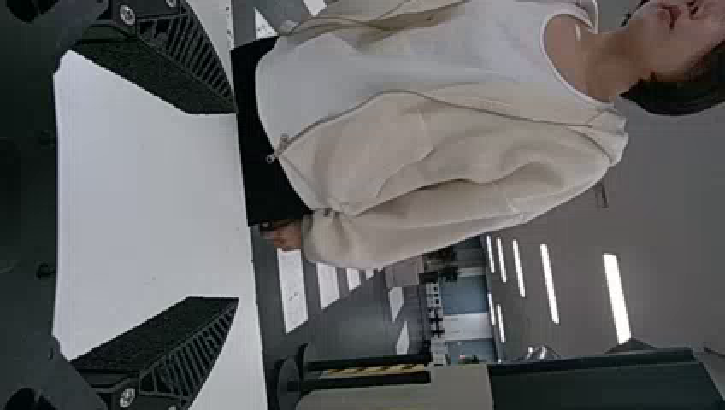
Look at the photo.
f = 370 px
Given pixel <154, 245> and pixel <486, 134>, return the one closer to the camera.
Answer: pixel <154, 245>
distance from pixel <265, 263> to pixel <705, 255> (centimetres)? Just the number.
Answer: 278.1
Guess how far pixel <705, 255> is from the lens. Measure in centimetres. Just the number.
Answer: 235.8
